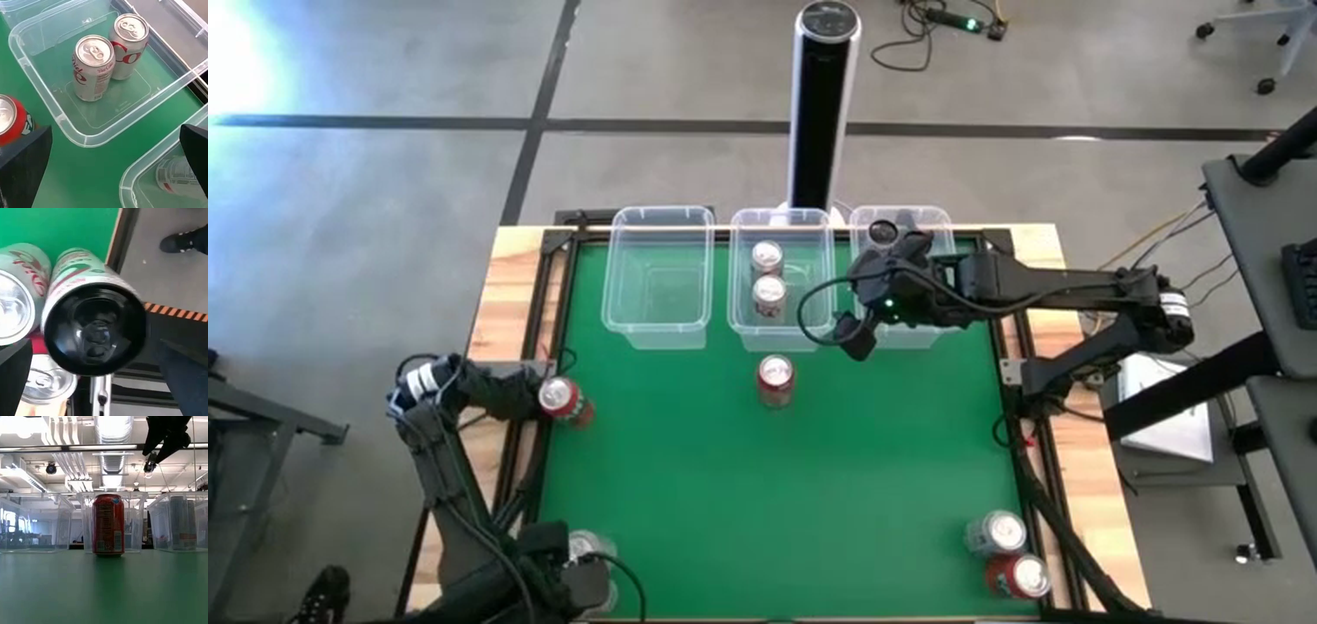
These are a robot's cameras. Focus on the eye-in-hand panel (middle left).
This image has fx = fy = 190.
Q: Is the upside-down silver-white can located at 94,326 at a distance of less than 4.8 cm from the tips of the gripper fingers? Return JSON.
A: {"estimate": true}
